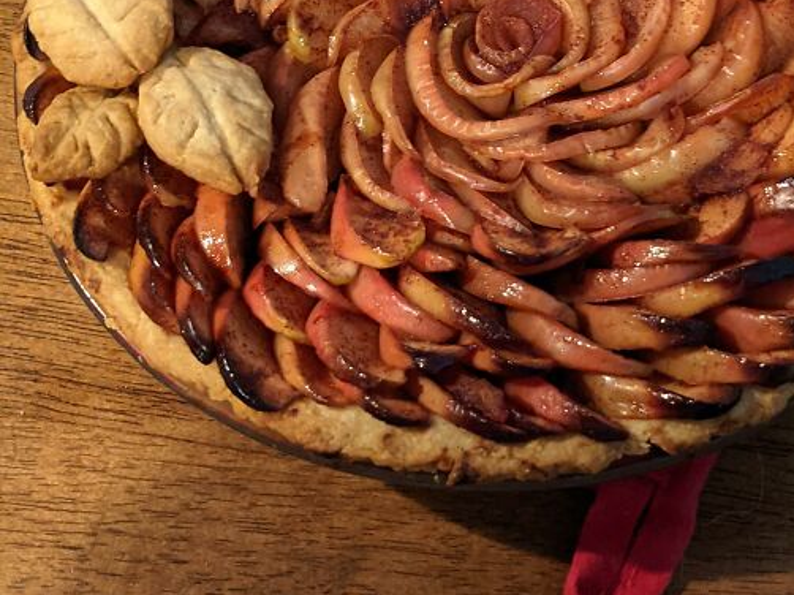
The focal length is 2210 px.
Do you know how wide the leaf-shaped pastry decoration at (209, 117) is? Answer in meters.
0.04 meters.
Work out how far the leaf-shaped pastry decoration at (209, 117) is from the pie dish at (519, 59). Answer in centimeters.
7 centimeters.
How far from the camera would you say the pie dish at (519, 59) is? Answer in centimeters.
52 centimeters.
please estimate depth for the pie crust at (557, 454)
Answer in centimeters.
50 centimeters.
